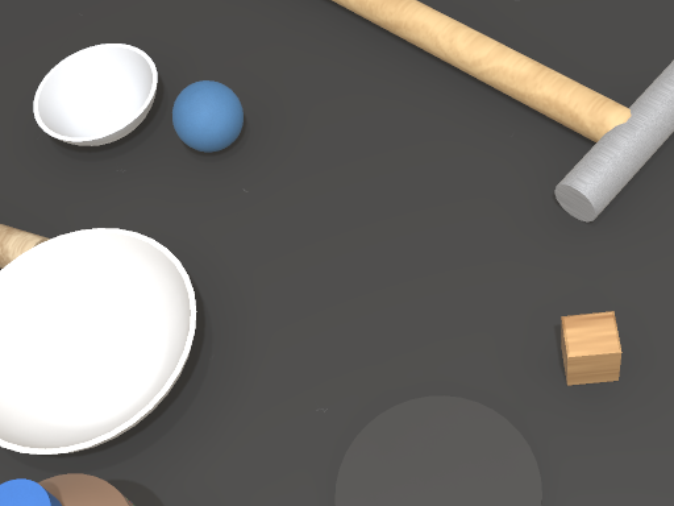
The straight-line distance between the bowl at (74,341) and the ball at (207,116) is 15.0 centimeters.
Looking through the camera, the bowl at (74,341) is about 55.4 centimeters away.
The camera's distance to the hammer at (510,73) comes out to 57.6 centimeters.
Comparing the point at (202,36) with the point at (178,286), the nearer to the camera is the point at (178,286).
Measured in 3D, the distance from the point at (108,175) to the hammer at (510,73) is 25.3 centimeters.
In this photo, of the point at (69,486) and the point at (108,175), the one closer to the camera is the point at (69,486).
Of the point at (144,237) and the point at (100,86), the more distant from the viewpoint is the point at (100,86).
